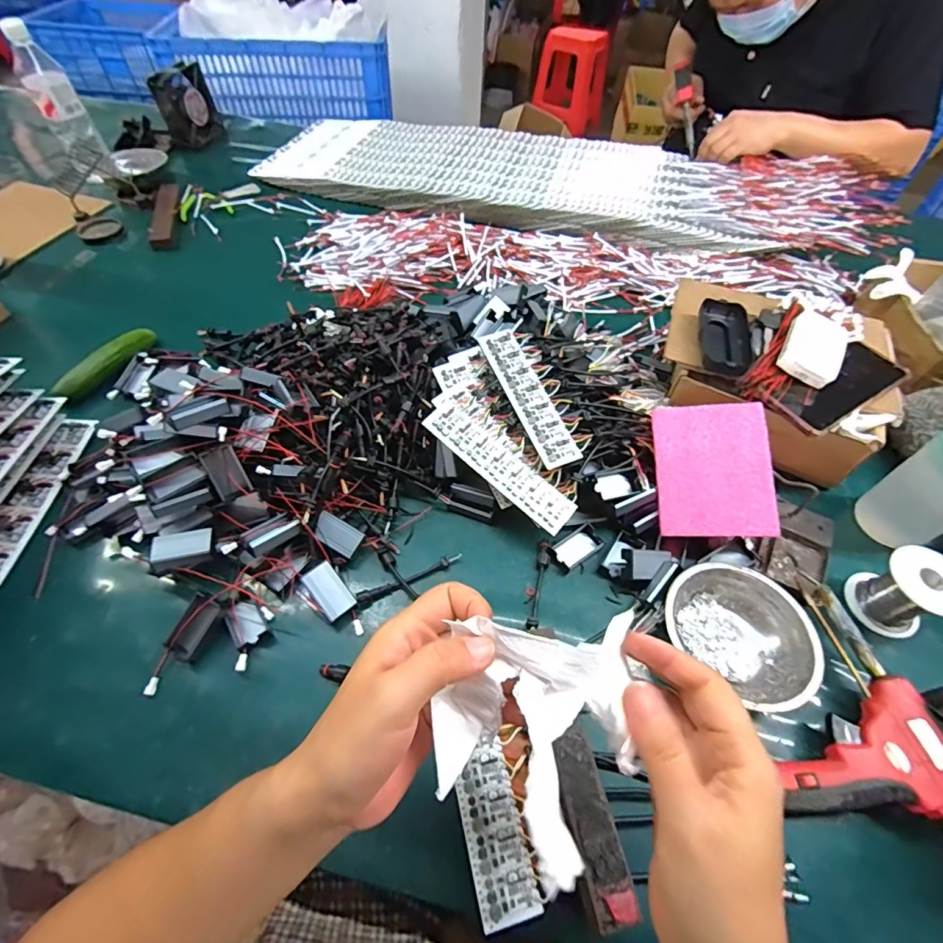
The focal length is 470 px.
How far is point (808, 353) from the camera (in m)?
0.499
